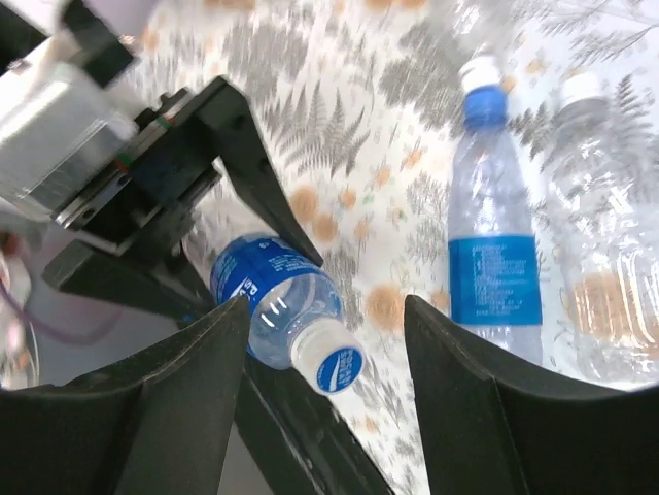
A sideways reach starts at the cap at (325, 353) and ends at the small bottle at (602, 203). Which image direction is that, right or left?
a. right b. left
a

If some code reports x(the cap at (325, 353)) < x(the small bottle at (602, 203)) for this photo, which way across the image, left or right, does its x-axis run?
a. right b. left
a

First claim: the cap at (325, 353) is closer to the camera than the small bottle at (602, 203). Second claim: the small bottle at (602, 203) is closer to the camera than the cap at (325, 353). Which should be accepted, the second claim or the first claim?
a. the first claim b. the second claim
a

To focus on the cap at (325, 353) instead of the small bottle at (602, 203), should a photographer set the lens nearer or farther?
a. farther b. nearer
b

